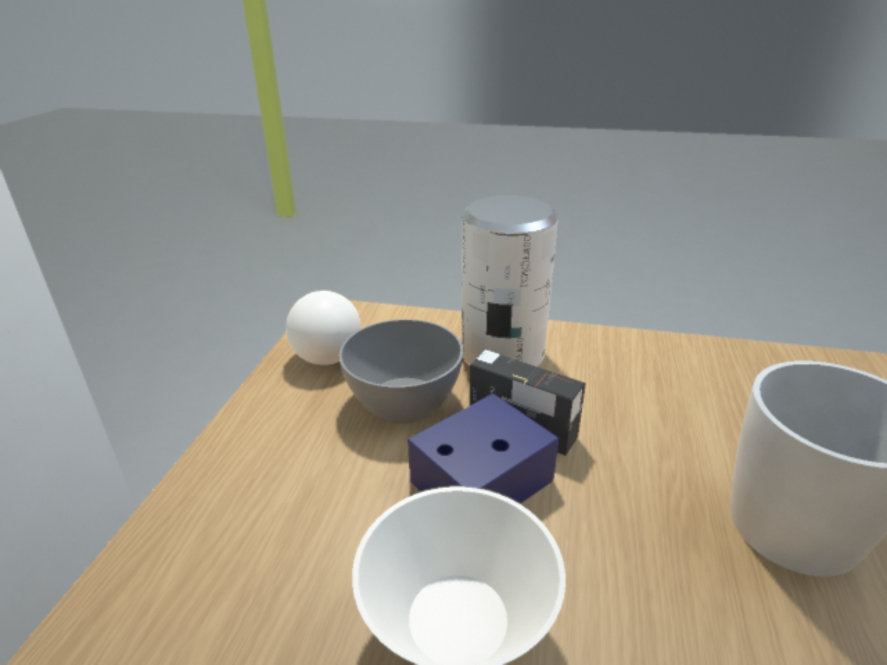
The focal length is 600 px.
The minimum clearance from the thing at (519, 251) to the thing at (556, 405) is 0.029 metres.
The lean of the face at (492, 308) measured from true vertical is 0 deg.
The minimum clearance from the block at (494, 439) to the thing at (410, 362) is 0.025 metres.
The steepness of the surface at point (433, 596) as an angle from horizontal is 0 deg.
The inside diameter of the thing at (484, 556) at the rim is 0.087 metres.
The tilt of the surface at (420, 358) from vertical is 27 deg.
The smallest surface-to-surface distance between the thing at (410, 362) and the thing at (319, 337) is 0.015 metres.
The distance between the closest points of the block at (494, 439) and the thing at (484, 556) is 0.008 metres.
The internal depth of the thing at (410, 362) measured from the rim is 0.041 metres.
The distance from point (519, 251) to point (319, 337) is 0.156 metres.
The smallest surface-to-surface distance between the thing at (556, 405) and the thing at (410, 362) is 0.008 metres.
